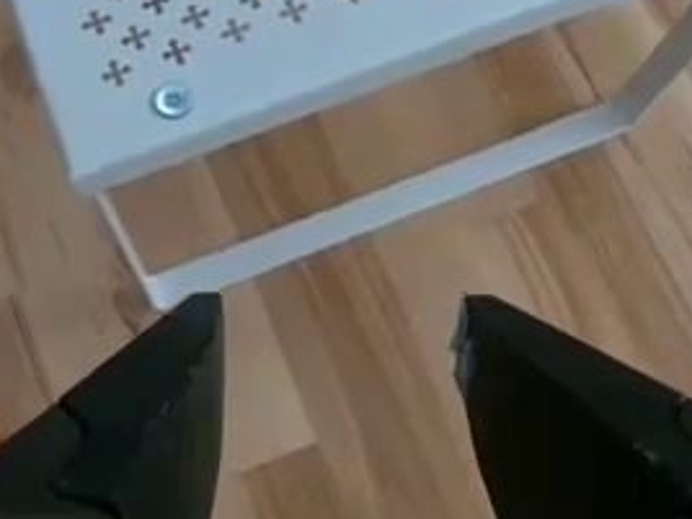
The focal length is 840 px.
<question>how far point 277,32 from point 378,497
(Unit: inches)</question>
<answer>7.6 in</answer>
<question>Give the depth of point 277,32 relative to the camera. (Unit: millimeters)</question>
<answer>210 mm</answer>
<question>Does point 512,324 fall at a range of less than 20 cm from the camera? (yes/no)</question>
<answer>yes</answer>
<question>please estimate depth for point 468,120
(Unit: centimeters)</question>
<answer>38.1 cm</answer>
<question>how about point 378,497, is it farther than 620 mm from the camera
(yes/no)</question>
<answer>no</answer>
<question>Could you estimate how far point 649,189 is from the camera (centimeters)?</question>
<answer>37.7 cm</answer>
